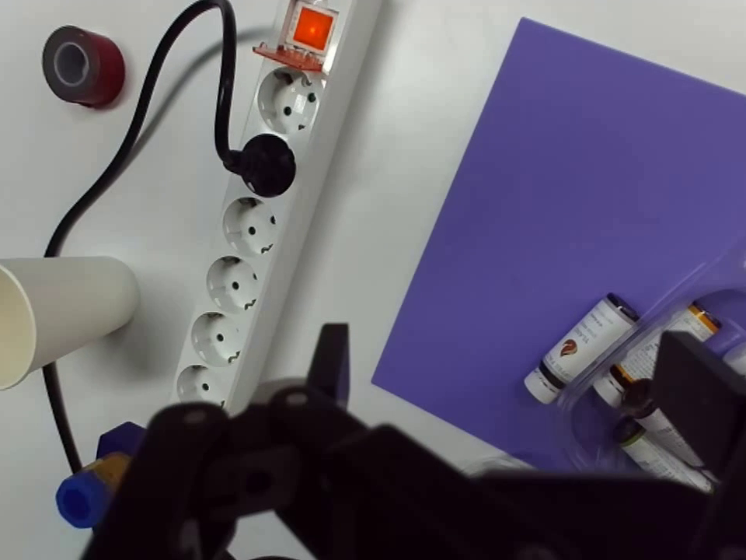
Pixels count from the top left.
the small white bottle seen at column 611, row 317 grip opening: 22 millimetres.
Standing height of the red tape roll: 24 millimetres.
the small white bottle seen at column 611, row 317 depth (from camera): 333 millimetres.
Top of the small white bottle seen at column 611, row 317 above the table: 27 millimetres.
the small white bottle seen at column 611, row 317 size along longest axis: 79 millimetres.
